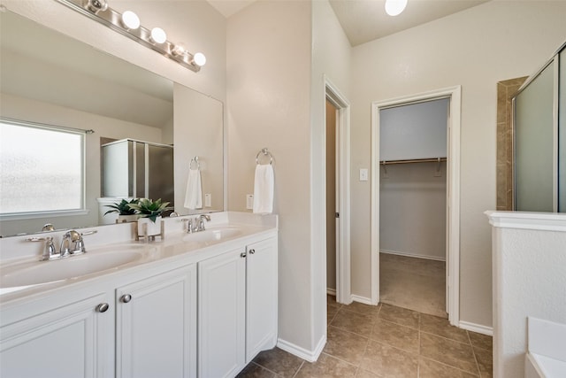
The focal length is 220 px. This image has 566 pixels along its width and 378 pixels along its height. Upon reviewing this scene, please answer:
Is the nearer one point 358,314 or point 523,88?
point 523,88

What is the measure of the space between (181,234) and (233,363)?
2.74ft

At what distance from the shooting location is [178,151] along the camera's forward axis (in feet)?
5.32

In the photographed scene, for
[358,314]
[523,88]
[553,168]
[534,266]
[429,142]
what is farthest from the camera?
[429,142]

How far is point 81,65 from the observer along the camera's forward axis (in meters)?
1.16

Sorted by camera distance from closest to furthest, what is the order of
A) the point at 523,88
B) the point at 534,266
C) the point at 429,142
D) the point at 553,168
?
the point at 534,266 → the point at 553,168 → the point at 523,88 → the point at 429,142

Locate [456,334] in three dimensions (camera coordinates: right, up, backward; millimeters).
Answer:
(1408, -1175, -1786)

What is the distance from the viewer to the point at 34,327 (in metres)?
0.63

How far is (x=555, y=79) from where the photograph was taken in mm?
1251

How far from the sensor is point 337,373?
4.61ft

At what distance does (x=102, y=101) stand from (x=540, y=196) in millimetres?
2703

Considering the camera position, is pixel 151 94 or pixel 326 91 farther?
pixel 326 91

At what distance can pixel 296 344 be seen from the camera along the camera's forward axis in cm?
157

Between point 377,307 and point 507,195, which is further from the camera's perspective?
point 377,307

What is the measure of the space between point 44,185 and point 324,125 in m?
1.64

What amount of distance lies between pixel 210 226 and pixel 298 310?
2.97 ft

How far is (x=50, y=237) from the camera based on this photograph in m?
0.99

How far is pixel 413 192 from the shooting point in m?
3.57

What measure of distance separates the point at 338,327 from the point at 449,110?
213cm

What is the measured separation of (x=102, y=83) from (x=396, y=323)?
2.77 meters

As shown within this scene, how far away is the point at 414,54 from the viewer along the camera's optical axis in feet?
6.72

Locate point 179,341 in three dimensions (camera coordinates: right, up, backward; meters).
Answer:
(-0.47, -0.69, -1.01)

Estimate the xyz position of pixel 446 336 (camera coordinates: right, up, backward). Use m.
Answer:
(1.30, -1.17, -1.75)
